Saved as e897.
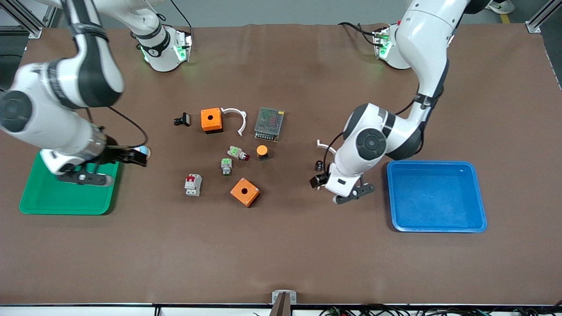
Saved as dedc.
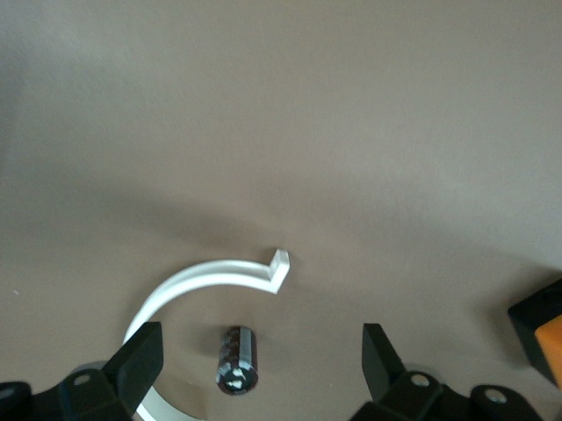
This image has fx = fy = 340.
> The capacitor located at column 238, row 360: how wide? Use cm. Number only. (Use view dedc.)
2.7
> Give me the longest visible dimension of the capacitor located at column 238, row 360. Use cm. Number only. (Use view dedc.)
5.0
